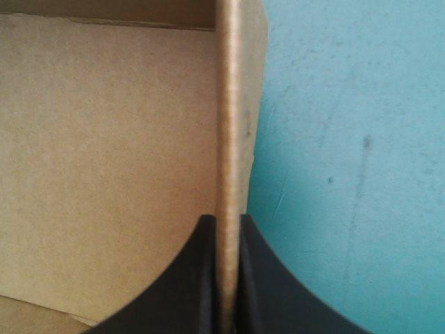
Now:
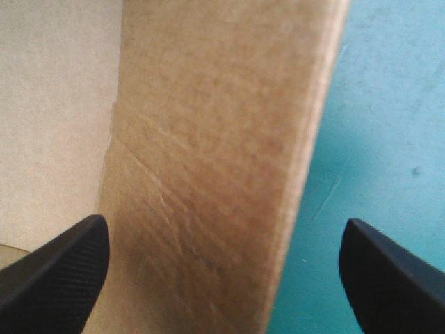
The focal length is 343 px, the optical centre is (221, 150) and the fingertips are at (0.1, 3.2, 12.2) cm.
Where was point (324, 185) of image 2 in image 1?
[275, 196]
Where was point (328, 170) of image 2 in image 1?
[276, 186]
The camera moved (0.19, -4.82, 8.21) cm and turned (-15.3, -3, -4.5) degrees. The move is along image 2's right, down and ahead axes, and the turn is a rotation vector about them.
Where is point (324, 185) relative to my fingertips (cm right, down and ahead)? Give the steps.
Same point in image 1: (275, 196)
Lens distortion: small
Corrected for the turn = (275, 196) rotated by (15.3, 3, 4.5) degrees = (293, 109)
Disparity in y = 109 - 185 = -76 px
Pixels from centre = 109 - 150 = -41 px
Depth = (focal length * move down - pixels from centre * move ahead) / disparity = (343 * (-4.82) - (-41) * 8.21) / (-76) = (-1653.26 - (-336.61)) / (-76) = -1316.65 / (-76) = 17.3 cm
Right of the camera = (x - centre x) * depth / focal length = (324 - 221) * 17.3 / 343 = 5.2 cm
Down from the camera = (y - centre y) * depth / focal length = (185 - 150) * 17.3 / 343 = 1.8 cm
Offset = (right, down, depth) - fingertips = (5.2, 1.8, 17.3) - (0.1, 3.2, 12.2) = (5.1, -1.4, 5.1) cm
Between the fingers? no
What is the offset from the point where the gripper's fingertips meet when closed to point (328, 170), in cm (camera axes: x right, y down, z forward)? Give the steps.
Same point in image 1: (276, 186)
Lens distortion: small
Corrected for the turn = (276, 186) rotated by (15.3, 3, 4.5) degrees = (296, 99)
Disparity in y = 99 - 170 = -71 px
Pixels from centre = 99 - 150 = -51 px
Depth = (focal length * move down - pixels from centre * move ahead) / disparity = (343 * (-4.82) - (-51) * 8.21) / (-71) = (-1653.26 - (-418.71)) / (-71) = -1234.55 / (-71) = 17.4 cm
Right of the camera = (x - centre x) * depth / focal length = (328 - 221) * 17.4 / 343 = 5.4 cm
Down from the camera = (y - centre y) * depth / focal length = (170 - 150) * 17.4 / 343 = 1.0 cm
Offset = (right, down, depth) - fingertips = (5.4, 1.0, 17.4) - (0.1, 3.2, 12.2) = (5.3, -2.2, 5.2) cm
Between the fingers? no
